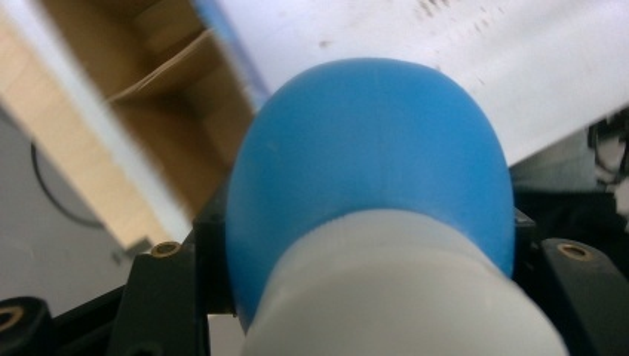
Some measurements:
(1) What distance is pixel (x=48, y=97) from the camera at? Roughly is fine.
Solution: 0.39 meters.
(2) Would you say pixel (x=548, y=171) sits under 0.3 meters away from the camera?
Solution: Nope.
